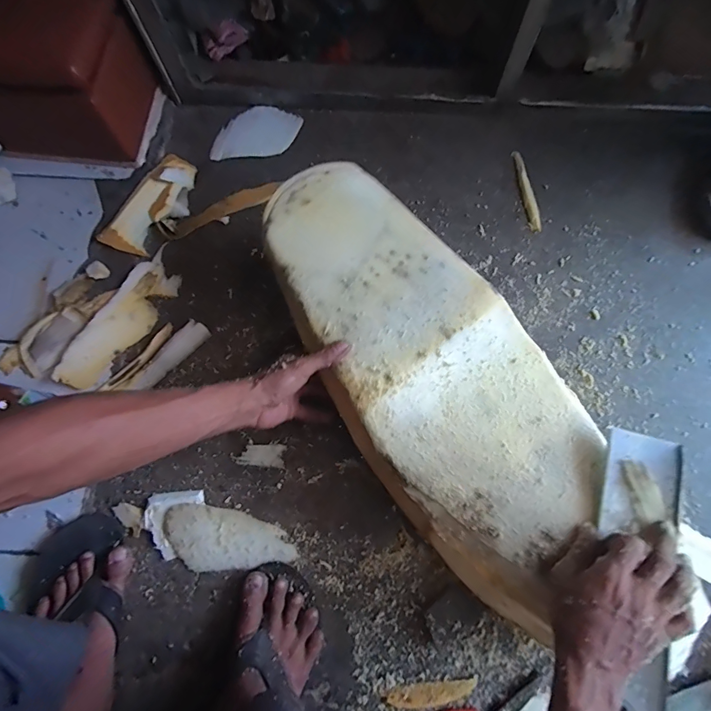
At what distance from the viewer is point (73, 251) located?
26.58 inches

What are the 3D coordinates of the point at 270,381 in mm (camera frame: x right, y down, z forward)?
(-96, 30, 463)

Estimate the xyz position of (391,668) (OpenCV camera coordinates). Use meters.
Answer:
(0.047, 0.404, 0.530)

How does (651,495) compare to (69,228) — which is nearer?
(651,495)

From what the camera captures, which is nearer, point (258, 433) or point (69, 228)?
point (258, 433)

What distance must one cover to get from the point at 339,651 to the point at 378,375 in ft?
1.221

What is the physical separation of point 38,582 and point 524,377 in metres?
0.675

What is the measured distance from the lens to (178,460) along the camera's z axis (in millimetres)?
604

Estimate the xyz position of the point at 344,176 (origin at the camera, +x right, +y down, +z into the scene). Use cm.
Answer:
(-1.4, -23.8, 54.3)

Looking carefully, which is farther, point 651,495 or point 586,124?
point 586,124

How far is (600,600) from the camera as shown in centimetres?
37.5

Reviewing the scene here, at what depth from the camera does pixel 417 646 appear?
1.761 feet

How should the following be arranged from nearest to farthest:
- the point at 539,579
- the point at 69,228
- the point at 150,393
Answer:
the point at 150,393
the point at 539,579
the point at 69,228

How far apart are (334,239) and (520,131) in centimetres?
45.5

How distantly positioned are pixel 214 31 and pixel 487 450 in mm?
814

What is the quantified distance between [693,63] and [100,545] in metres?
1.193

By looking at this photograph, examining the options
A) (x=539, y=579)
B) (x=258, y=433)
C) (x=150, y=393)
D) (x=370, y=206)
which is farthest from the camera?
(x=258, y=433)

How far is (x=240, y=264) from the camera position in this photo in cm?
68.0

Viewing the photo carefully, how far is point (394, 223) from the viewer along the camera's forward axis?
0.535 m

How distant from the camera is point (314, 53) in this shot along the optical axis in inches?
28.96

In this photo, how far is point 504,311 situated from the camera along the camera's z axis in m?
0.517

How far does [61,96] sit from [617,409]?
92.7 cm

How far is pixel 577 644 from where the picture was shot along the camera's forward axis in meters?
0.368
